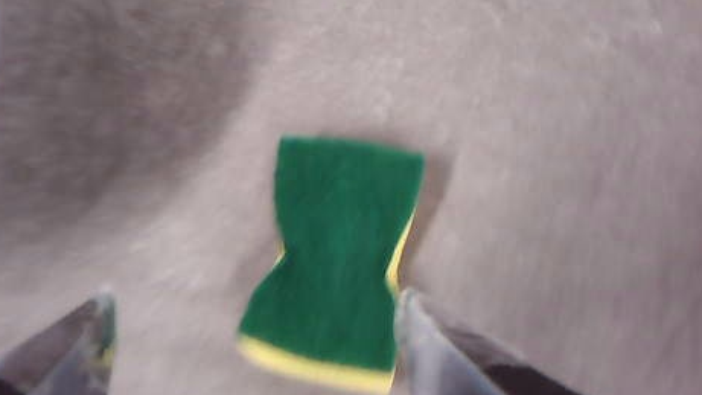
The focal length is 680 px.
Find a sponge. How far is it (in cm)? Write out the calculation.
Pixel: (317, 324)
Opposite edges: (311, 380), (351, 141)
Size in pixels = √((351 - 311)² + (380 - 141)²) = 242 px
Real size ≈ 10.4 cm
Depth = focal length × real size / size in pixels = 680 × 10.4 / 242 = 29.2 cm
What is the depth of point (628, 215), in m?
0.304
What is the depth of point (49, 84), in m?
0.392
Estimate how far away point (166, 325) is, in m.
0.331
